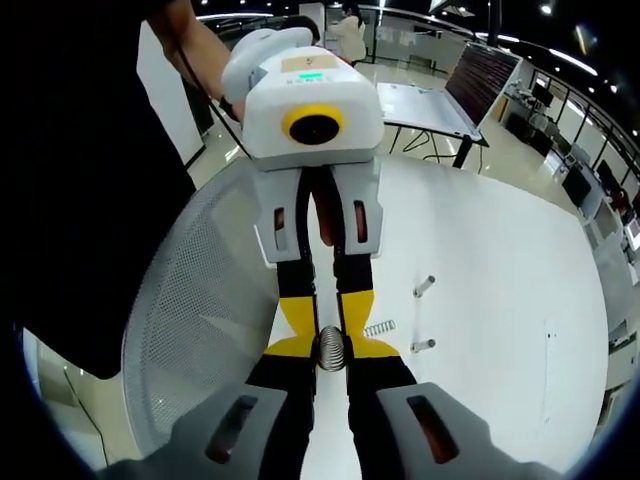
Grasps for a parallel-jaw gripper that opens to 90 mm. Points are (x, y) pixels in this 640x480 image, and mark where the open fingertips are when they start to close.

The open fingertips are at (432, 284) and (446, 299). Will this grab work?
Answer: No

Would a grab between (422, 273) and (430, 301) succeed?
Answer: Yes

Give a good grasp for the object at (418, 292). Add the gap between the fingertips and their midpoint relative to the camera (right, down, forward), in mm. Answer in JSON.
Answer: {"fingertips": [[416, 279], [430, 295]], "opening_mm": 33, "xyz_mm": [145, 65, 296]}

